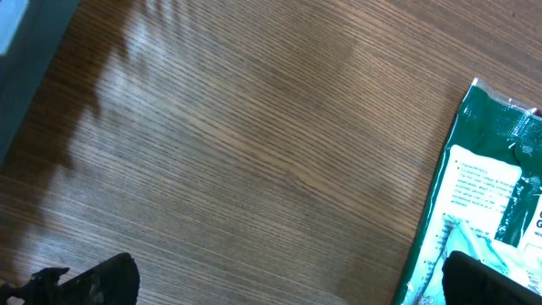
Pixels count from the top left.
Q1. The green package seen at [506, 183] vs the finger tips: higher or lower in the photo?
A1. Higher.

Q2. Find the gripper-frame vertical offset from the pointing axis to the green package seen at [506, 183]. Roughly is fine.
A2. 3 centimetres down.

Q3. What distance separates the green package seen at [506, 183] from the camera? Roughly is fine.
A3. 20 centimetres.

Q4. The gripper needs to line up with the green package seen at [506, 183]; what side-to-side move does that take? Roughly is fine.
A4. 15 centimetres right.

